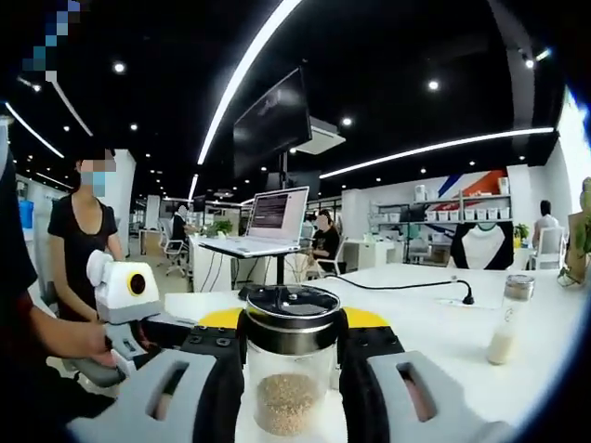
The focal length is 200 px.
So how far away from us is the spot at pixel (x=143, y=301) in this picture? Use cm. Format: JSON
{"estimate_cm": 15}

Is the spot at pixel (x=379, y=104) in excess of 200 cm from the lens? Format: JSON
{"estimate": true}

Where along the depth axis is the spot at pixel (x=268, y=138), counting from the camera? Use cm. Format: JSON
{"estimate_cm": 78}

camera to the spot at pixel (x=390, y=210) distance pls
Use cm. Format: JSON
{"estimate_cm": 503}

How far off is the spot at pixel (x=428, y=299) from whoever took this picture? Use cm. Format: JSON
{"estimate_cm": 42}

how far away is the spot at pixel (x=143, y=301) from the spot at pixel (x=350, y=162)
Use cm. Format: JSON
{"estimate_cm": 504}

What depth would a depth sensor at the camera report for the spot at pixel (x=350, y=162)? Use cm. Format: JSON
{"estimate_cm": 467}

